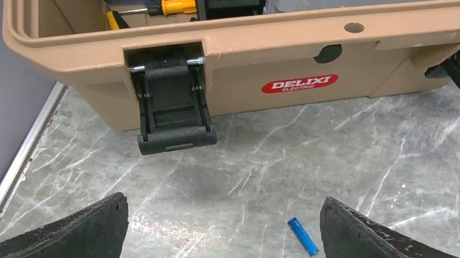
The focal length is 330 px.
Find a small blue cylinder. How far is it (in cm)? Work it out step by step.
Position in the image: (302, 236)
Opposite edges: (291, 219), (315, 254)
Size in pixels = √((315 - 291)² + (254 - 219)²) = 42 px
Physical size ≈ 4.3 cm
Depth = focal length × physical size / size in pixels = 330 × 4.3 / 42 = 33.8 cm
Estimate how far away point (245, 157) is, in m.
0.371
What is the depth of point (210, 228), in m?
0.345
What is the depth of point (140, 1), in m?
0.388
